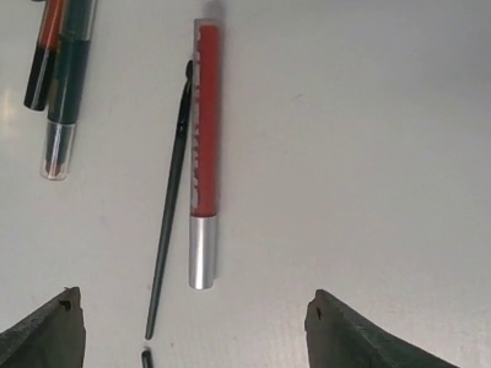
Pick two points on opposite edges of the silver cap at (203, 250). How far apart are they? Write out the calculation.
Real size ≈ 3.8 cm
Opposite edges: (203, 217), (203, 288)
Size in the image = 288 − 217 = 71 px
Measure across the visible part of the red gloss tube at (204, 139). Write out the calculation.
Real size ≈ 13.2 cm
Opposite edges: (202, 289), (207, 19)
Size in the image = √((207 − 202)² + (289 − 19)²) = 270 px
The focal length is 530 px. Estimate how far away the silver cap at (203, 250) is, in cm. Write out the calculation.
Distance = focal length × real size ÷ size in the image = 530 × 3.8 ÷ 71 = 28.4 cm
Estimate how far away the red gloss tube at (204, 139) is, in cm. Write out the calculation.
Distance = focal length × real size ÷ size in the image = 530 × 13.2 ÷ 270 = 25.9 cm
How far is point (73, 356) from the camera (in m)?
0.13
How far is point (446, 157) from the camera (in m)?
0.20
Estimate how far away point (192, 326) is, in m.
0.30
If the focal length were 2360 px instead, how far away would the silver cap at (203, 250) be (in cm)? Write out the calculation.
Distance = focal length × real size ÷ size in the image = 2360 × 3.8 ÷ 71 = 126.3 cm
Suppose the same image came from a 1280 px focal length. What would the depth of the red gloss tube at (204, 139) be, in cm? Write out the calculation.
Distance = focal length × real size ÷ size in the image = 1280 × 13.2 ÷ 270 = 62.6 cm
